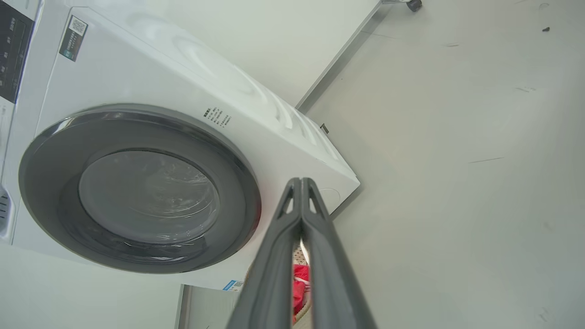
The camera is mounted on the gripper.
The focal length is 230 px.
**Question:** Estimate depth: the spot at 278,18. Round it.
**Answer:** 30 inches

